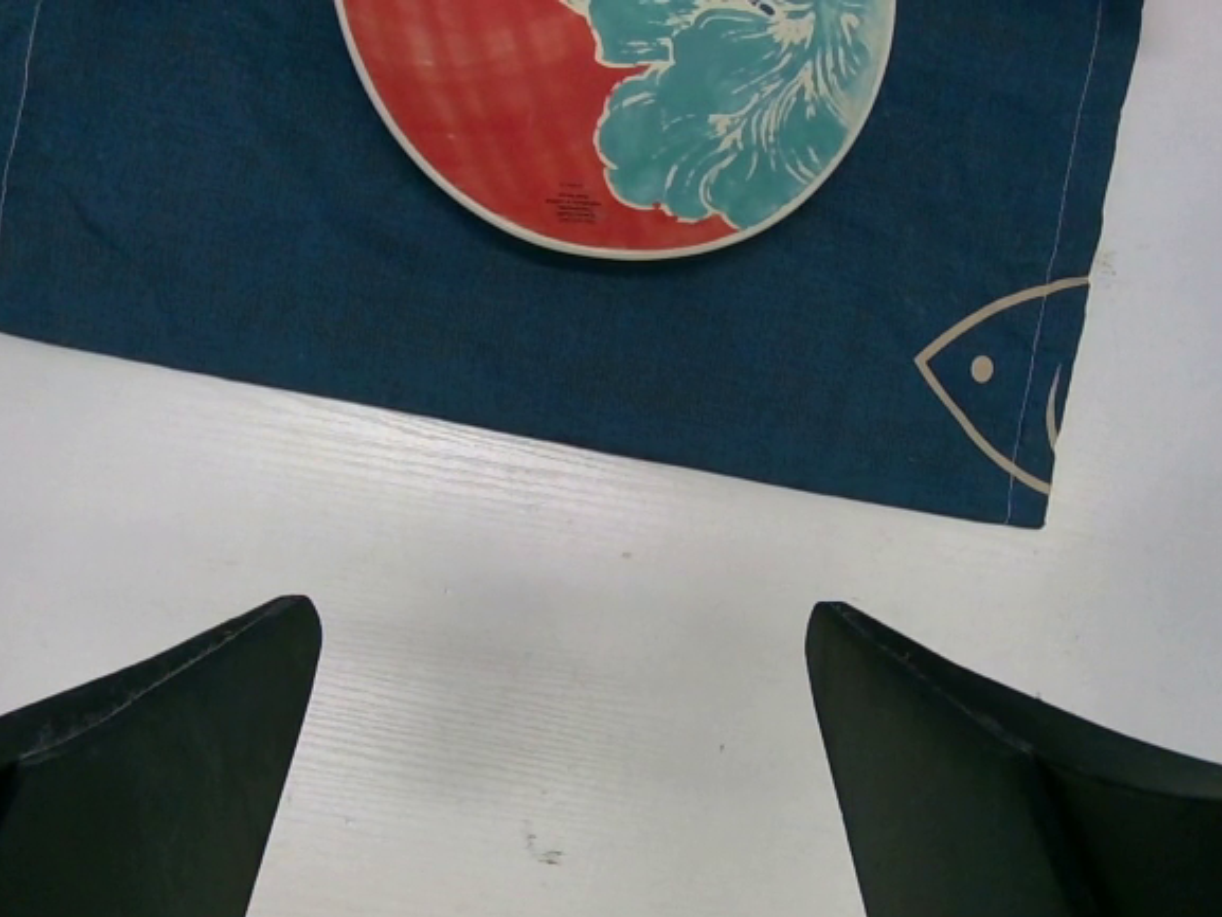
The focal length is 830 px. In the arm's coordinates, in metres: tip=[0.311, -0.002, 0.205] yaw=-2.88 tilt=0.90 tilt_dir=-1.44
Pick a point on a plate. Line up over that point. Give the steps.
Plate: at (608, 128)
Where the gripper would land: (504, 565)
Error right in the picture: about 0.038 m
Error up in the picture: about 0.173 m
Picture right, in the arm's axes = (cos(yaw), sin(yaw)) = (cos(-2.88), sin(-2.88)) = (-0.966, -0.259)
Picture up, in the arm's axes = (-sin(yaw), cos(yaw)) = (0.259, -0.966)
Move = error right * picture right + error up * picture up = 0.038 * (-0.966, -0.259) + 0.173 * (0.259, -0.966) = (0.008, -0.177) m
Goal = tip + move = (0.311, -0.002) + (0.008, -0.177) = (0.319, -0.179) m
Distance to move = sqrt(0.008^2 + (-0.177)^2) = 0.177 m
Lined up before moving (within 0.02 m)? 0.177 >= 0.02, so no
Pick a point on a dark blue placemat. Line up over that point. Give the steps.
Dark blue placemat: at (185, 191)
Where the gripper would land: (504, 565)
Error right in the picture: about -0.123 m
Error up in the picture: about 0.143 m
Picture right, in the arm's axes = (cos(yaw), sin(yaw)) = (cos(-2.88), sin(-2.88)) = (-0.966, -0.259)
Picture up, in the arm's axes = (-sin(yaw), cos(yaw)) = (0.259, -0.966)
Move = error right * picture right + error up * picture up = -0.123 * (-0.966, -0.259) + 0.143 * (0.259, -0.966) = (0.156, -0.106) m
Goal = tip + move = (0.311, -0.002) + (0.156, -0.106) = (0.467, -0.108) m
Distance to move = sqrt(0.156^2 + (-0.106)^2) = 0.189 m
Lined up before moving (within 0.02 m)? 0.189 >= 0.02, so no
